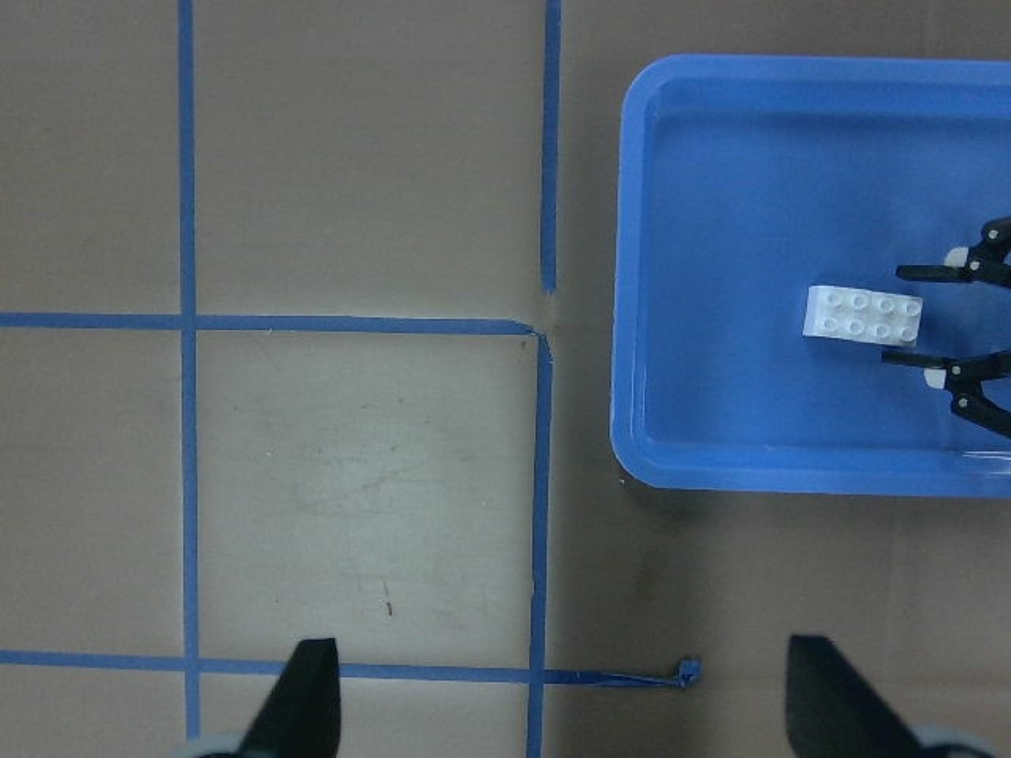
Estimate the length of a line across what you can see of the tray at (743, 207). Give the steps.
Actual size ~ 26.4 cm
Edge pixels: (809, 491), (819, 57)
Size in pixels = sqrt((819 - 809)**2 + (491 - 57)**2) = 434 px
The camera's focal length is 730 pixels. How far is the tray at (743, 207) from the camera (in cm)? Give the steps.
Distance = focal length * actual size / size in pixels = 730 * 26.4 / 434 = 44.4 cm
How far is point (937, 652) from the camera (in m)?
0.495
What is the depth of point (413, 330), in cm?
48.9
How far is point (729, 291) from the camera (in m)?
0.480
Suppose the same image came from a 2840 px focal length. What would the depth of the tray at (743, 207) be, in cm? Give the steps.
Distance = focal length * actual size / size in pixels = 2840 * 26.4 / 434 = 172.8 cm
